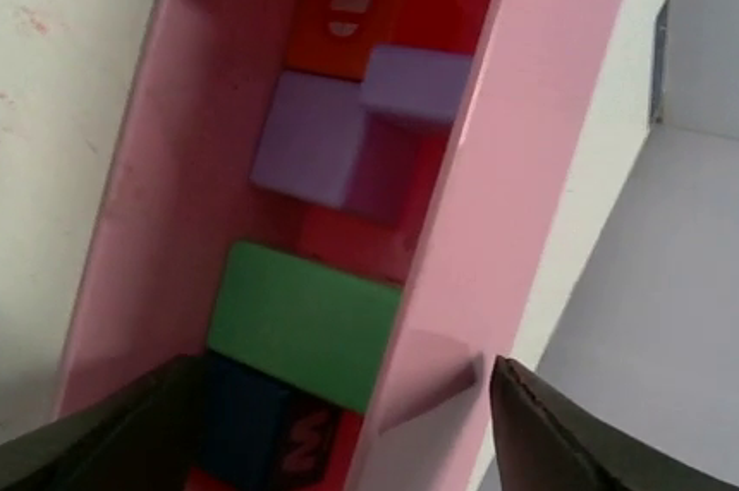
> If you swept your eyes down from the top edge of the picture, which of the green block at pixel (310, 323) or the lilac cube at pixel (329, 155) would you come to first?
the lilac cube
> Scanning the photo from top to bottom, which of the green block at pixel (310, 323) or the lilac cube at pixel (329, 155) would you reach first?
the lilac cube
